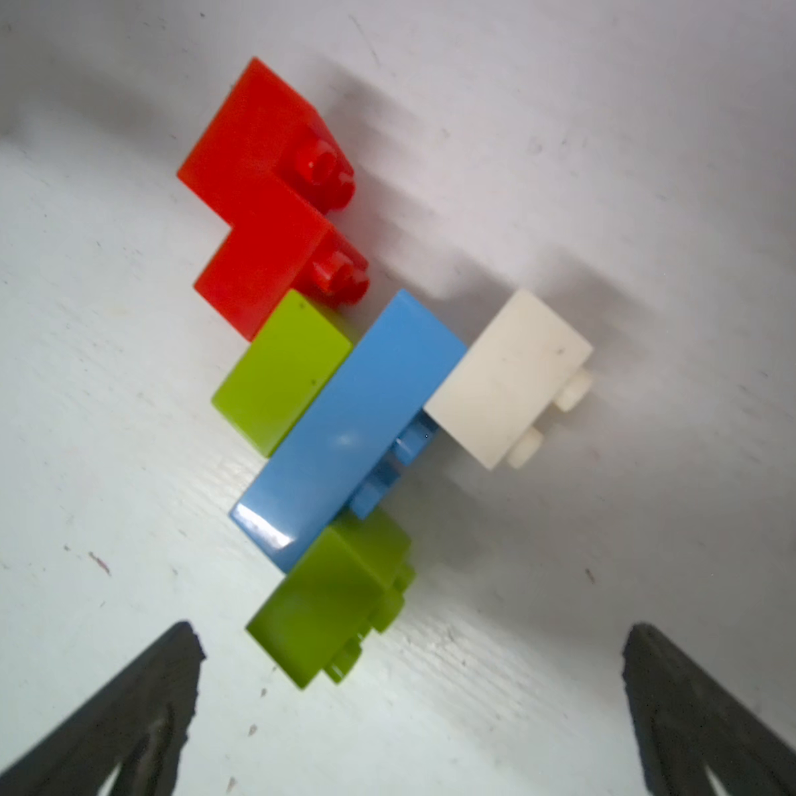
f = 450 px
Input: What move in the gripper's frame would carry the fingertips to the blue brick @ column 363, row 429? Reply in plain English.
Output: It's 0.009 m left, 0.037 m up and 0.024 m forward in the gripper's frame.
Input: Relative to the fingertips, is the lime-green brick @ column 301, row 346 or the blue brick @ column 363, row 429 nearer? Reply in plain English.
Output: Should be the blue brick.
